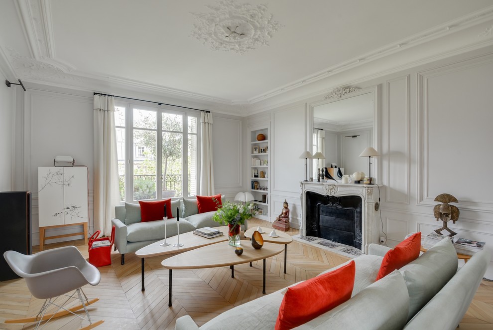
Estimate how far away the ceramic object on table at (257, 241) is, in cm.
270.5
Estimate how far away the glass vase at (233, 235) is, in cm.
275.8
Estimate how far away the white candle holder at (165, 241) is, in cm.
279.3
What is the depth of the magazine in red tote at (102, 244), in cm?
326.0
